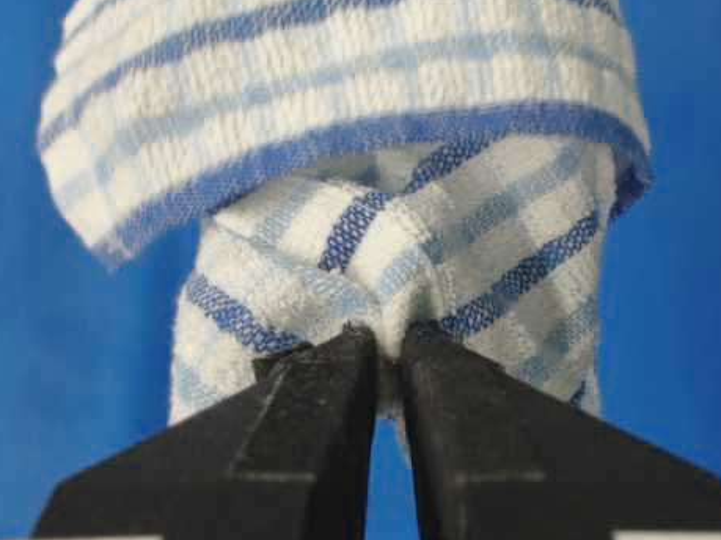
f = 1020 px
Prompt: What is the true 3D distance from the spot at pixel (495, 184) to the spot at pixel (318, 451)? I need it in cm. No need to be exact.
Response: 7 cm.

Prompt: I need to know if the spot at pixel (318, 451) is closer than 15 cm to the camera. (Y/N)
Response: Y.

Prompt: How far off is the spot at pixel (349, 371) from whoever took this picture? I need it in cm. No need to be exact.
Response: 12 cm.

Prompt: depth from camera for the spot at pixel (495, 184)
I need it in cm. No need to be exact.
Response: 15 cm.

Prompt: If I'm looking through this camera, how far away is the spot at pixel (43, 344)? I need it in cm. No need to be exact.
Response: 45 cm.

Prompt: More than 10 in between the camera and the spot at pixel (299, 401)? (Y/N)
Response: N.

